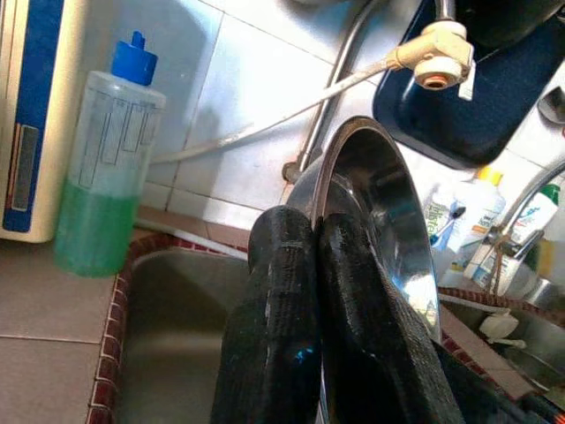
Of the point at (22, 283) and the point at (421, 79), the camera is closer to the point at (22, 283).
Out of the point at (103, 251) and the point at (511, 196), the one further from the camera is the point at (511, 196).
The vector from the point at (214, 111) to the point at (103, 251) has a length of 0.241 m.
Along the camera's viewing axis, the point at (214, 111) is 0.467 m out.
